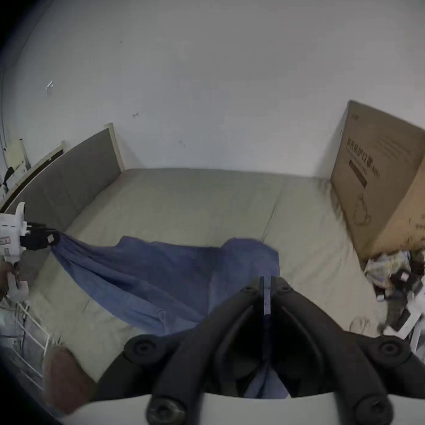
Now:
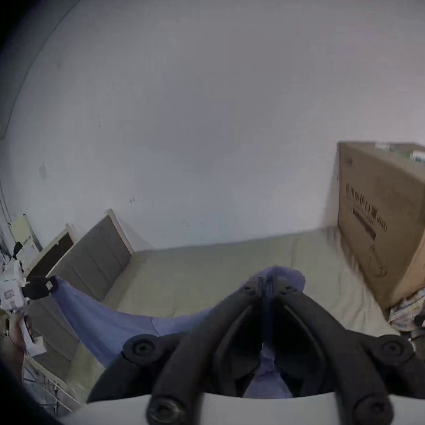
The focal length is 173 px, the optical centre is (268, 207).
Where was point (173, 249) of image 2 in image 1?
[164, 169]
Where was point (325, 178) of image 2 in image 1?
[329, 129]
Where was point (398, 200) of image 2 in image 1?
[395, 148]
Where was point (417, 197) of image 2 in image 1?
[413, 144]
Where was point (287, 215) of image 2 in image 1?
[284, 155]
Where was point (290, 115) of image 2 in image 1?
[310, 62]
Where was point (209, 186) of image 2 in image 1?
[216, 109]
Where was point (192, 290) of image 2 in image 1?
[174, 204]
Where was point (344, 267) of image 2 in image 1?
[329, 214]
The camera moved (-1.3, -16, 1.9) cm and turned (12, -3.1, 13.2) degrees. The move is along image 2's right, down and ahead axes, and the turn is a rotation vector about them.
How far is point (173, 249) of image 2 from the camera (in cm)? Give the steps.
In image 1: (164, 169)
Lens distortion: too large to triangulate
Depth ≈ 104.4 cm
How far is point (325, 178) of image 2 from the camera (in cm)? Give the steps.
In image 1: (329, 129)
Lens distortion: too large to triangulate
Depth ≈ 88.4 cm
